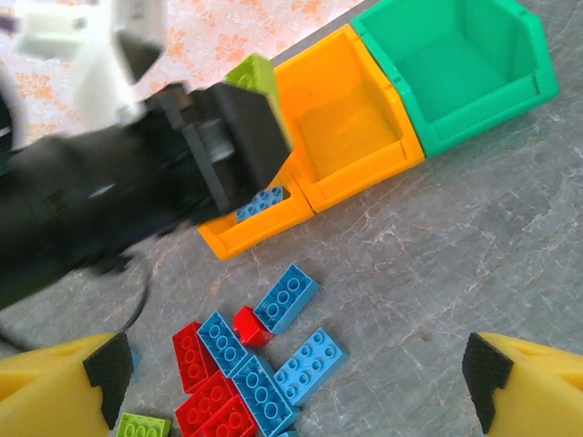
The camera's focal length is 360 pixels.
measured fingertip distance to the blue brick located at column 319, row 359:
0.24 metres
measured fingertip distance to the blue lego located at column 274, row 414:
0.26 metres
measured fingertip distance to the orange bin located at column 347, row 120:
0.38 metres
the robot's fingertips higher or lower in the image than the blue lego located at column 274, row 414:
higher
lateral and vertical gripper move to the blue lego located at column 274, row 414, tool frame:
left: 0.02 metres, down: 0.22 metres
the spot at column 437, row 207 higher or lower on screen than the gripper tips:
higher
